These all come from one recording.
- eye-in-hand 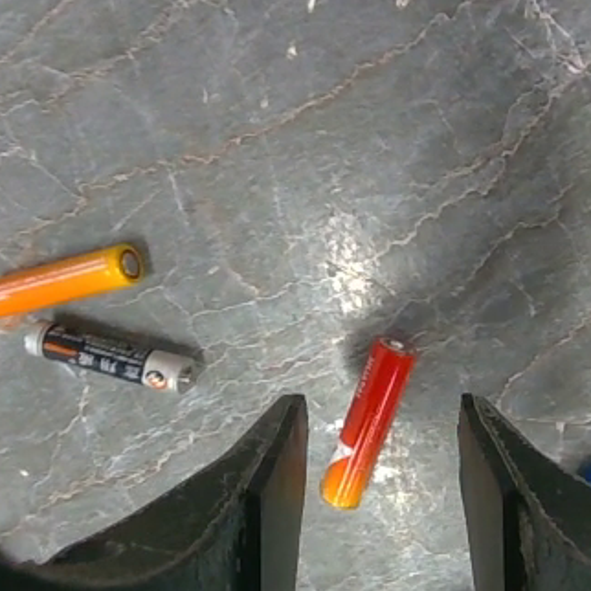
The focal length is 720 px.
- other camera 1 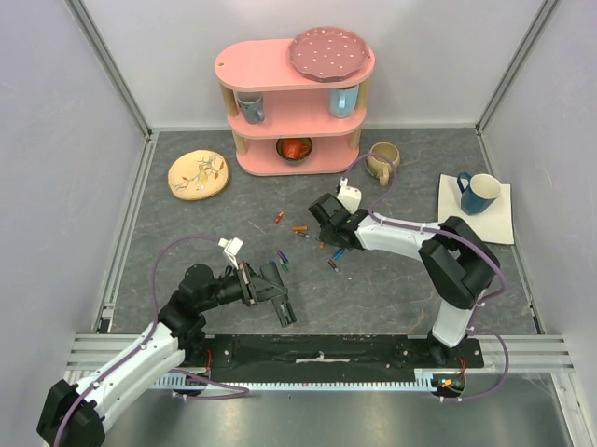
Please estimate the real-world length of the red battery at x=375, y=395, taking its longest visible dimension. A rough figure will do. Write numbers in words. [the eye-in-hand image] Forty-three millimetres.
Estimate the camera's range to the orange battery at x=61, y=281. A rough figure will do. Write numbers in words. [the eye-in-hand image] One hundred seventy-two millimetres.
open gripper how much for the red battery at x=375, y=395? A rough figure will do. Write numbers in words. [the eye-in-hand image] Eleven millimetres.
